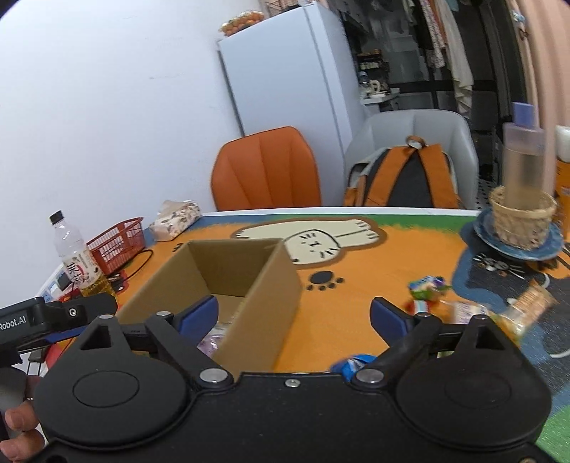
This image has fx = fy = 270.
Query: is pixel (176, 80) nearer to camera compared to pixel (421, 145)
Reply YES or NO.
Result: NO.
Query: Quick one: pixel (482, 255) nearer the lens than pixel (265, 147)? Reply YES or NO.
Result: YES.
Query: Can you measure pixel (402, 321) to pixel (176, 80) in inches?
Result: About 47.3 inches.
